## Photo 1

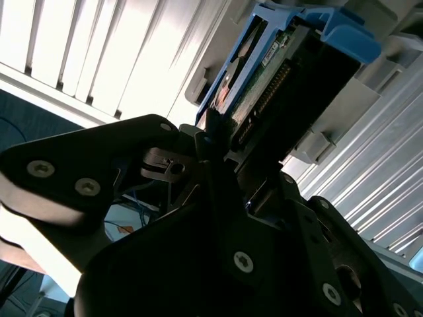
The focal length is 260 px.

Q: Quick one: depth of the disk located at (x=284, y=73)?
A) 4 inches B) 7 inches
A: A
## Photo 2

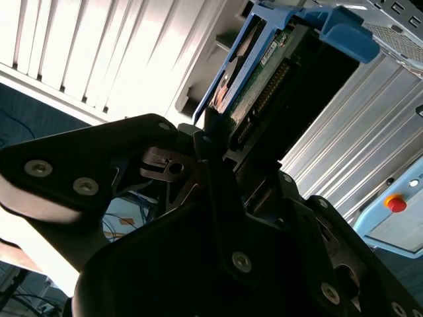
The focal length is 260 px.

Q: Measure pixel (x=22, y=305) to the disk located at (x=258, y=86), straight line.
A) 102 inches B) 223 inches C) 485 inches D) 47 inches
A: D
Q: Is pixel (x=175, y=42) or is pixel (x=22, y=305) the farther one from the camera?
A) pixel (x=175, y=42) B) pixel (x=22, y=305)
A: B
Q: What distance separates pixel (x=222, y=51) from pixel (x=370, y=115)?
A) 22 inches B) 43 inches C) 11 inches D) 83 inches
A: C
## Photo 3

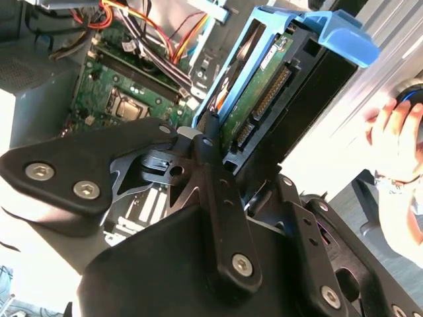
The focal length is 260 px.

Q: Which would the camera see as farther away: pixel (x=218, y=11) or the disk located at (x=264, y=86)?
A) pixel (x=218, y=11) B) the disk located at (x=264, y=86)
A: A
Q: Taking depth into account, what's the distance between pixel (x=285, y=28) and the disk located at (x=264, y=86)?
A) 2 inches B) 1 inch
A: B
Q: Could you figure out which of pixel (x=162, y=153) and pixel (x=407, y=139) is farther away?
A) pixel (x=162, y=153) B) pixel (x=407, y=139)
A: B
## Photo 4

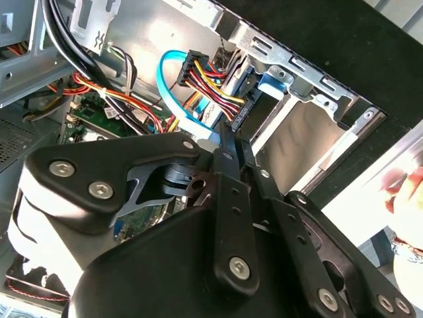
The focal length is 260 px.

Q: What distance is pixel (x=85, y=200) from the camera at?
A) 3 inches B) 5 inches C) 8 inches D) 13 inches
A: A
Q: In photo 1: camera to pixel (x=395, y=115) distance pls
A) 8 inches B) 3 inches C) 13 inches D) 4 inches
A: C
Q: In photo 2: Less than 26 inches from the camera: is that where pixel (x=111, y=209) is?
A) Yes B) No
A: B
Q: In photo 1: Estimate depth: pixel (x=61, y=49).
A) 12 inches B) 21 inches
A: A
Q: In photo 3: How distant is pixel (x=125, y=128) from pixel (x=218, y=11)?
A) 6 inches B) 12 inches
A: A
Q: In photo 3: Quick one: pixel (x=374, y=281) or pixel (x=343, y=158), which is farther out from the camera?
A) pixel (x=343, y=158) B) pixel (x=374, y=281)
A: A
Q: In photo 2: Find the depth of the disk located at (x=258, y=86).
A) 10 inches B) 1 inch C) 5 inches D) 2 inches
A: C
